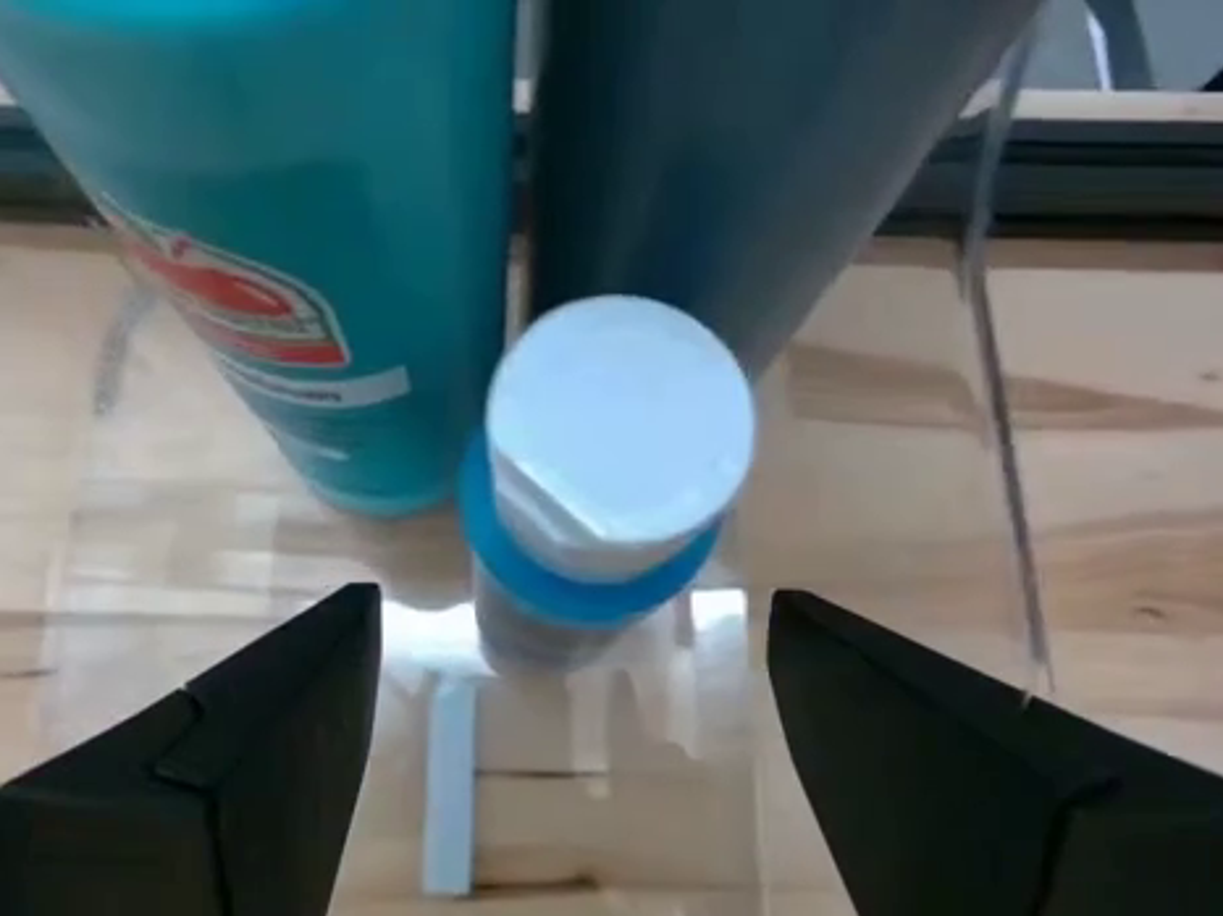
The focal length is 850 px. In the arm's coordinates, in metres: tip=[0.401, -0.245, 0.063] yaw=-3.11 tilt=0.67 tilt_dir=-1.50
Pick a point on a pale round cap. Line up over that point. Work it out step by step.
Pale round cap: at (615, 473)
Going straight down, the gripper lands at: (578, 621)
Error right in the image ≈ 0.002 m
Error up in the image ≈ 0.010 m
Image right, in the arm's axes = (cos(yaw), sin(yaw)) = (cos(-3.11), sin(-3.11)) = (-1.000, -0.032)
Image up, in the arm's axes = (-sin(yaw), cos(yaw)) = (0.032, -1.000)
Move = error right · image right + error up · image up = 0.002 · (-1.000, -0.032) + 0.010 · (0.032, -1.000) = (-0.002, -0.010) m
Goal = tip + move = (0.401, -0.245) + (-0.002, -0.010) = (0.399, -0.255) m
Length of the move = √((-0.002)² + (-0.010)²) = 0.010 m
Already lined up (within 0.02 m)? 0.010 < 0.02, so yes
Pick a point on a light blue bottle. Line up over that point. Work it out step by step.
Light blue bottle: at (274, 237)
Going straight down, the gripper lands at: (578, 621)
Error right in the image ≈ -0.030 m
Error up in the image ≈ 0.030 m
Image right, in the arm's axes = (cos(yaw), sin(yaw)) = (cos(-3.11), sin(-3.11)) = (-1.000, -0.032)
Image up, in the arm's axes = (-sin(yaw), cos(yaw)) = (0.032, -1.000)
Move = error right · image right + error up · image up = -0.030 · (-1.000, -0.032) + 0.030 · (0.032, -1.000) = (0.031, -0.029) m
Goal = tip + move = (0.401, -0.245) + (0.031, -0.029) = (0.432, -0.274) m
Length of the move = √(0.031² + (-0.029)²) = 0.042 m
Already lined up (within 0.02 m)? 0.042 ≥ 0.02, so no
